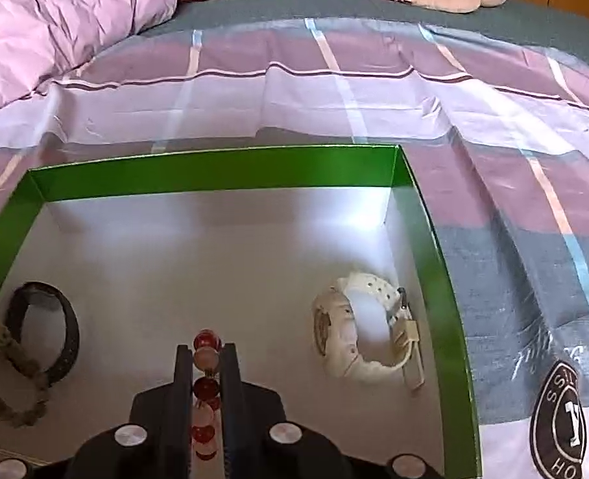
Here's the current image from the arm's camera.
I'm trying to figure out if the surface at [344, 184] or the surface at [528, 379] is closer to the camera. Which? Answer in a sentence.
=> Between the surface at [344, 184] and the surface at [528, 379], the one closer to the camera is the surface at [528, 379].
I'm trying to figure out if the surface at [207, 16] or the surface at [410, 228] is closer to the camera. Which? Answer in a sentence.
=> Between the surface at [207, 16] and the surface at [410, 228], the one closer to the camera is the surface at [410, 228].
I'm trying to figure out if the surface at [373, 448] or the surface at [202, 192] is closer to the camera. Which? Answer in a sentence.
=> Between the surface at [373, 448] and the surface at [202, 192], the one closer to the camera is the surface at [373, 448].
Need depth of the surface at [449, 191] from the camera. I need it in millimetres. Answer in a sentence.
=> Judging by eye, the surface at [449, 191] is 334 millimeters from the camera.
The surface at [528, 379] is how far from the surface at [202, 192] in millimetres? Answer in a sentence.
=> The surface at [528, 379] lies at a distance from the surface at [202, 192] of about 259 millimeters.
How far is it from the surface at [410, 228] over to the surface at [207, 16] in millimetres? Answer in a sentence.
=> The real-world distance between the surface at [410, 228] and the surface at [207, 16] is approximately 690 millimeters.
